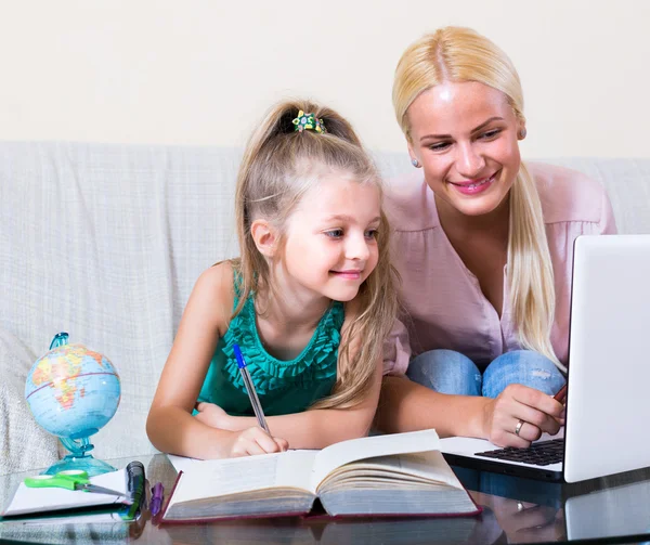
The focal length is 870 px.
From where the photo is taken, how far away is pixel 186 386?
134 cm

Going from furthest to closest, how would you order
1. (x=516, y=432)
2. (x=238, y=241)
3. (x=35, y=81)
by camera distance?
(x=35, y=81), (x=238, y=241), (x=516, y=432)

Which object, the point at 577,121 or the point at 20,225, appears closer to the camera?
the point at 20,225

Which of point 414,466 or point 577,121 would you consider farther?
point 577,121

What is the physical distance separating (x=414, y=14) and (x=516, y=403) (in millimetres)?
1587

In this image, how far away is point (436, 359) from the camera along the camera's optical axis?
163cm

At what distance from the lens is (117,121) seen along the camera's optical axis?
2316 mm

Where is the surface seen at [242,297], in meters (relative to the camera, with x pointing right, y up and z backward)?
(-0.14, -0.04, -1.44)

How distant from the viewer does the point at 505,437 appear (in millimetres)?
1147

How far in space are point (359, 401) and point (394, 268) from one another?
1.23 ft

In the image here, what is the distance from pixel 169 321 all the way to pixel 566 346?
2.61ft

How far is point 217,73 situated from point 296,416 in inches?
52.7

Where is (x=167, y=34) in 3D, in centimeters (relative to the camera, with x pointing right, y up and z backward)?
(-42, 64, -232)

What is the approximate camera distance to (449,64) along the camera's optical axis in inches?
58.7

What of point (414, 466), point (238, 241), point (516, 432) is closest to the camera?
point (414, 466)

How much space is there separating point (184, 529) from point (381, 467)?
0.19 metres

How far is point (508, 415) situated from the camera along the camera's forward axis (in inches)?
45.4

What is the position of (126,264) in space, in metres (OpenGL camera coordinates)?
(-0.41, 0.02, -1.80)

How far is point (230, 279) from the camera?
4.78 ft

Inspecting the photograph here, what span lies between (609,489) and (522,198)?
2.78 feet

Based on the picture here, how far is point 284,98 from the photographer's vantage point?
152 centimetres

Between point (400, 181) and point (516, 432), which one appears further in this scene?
point (400, 181)

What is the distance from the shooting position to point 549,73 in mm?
2549
